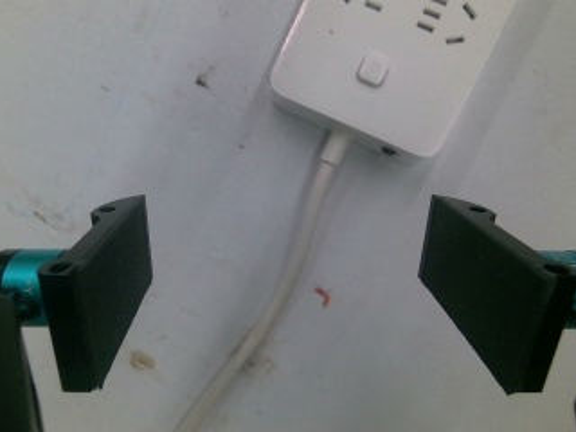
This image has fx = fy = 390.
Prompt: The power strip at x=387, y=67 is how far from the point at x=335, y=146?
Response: Roughly 42 mm.

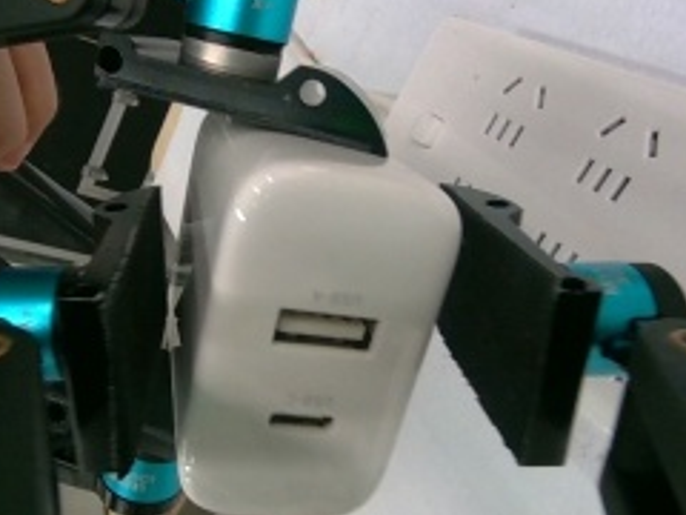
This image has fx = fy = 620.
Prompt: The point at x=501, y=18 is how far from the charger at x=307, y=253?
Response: Roughly 246 mm.

